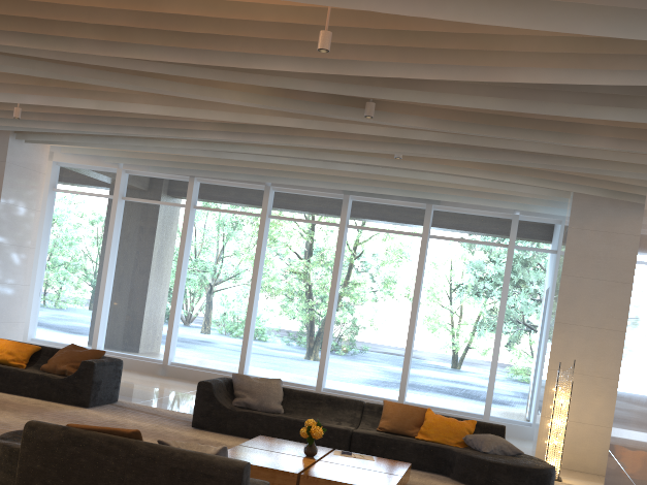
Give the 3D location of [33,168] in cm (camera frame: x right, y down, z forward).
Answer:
(-472, -120, 1476)

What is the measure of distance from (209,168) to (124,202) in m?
2.03

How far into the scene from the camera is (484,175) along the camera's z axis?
37.6 feet

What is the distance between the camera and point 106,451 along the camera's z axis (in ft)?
20.4

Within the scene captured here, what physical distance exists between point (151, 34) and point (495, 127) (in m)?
3.36

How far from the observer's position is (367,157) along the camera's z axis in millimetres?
11633

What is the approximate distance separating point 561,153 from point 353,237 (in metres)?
6.53

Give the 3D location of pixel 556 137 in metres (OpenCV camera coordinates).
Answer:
(2.17, -0.97, 8.71)

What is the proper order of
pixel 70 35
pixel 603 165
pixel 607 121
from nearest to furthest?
pixel 70 35, pixel 607 121, pixel 603 165

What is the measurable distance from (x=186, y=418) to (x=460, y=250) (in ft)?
19.3

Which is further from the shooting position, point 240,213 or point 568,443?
point 240,213

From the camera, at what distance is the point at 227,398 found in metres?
10.9

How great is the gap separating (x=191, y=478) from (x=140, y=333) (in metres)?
10.3

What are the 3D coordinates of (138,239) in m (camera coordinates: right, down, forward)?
(-3.30, -0.05, 16.25)

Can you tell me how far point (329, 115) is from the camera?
8.98 m

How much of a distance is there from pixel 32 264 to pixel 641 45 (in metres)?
11.3

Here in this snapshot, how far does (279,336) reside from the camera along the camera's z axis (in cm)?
1559

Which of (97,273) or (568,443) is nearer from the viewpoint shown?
(568,443)

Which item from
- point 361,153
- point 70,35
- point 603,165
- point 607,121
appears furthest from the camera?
point 361,153

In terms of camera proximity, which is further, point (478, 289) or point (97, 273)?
point (97, 273)

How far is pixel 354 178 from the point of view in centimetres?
1449

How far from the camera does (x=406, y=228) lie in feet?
50.2

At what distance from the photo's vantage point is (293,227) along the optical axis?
1570 cm
